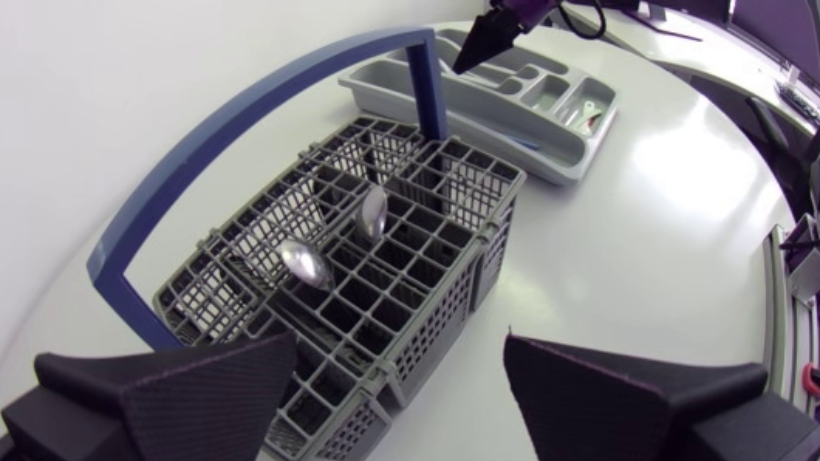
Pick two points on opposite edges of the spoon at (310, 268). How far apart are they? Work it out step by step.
Physical size ≈ 3.3 cm
Edges: (283, 240), (331, 289)
Apparent size = sqrt((331 - 283)^2 + (289 - 240)^2) = 69 px
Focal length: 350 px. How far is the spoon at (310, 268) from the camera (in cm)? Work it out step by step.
Depth = focal length * physical size / apparent size = 350 * 3.3 / 69 = 16.7 cm
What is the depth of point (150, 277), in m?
0.347
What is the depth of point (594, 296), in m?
0.287
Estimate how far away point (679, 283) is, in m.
0.280
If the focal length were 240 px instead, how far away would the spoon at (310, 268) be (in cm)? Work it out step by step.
Depth = focal length * physical size / apparent size = 240 * 3.3 / 69 = 11.5 cm
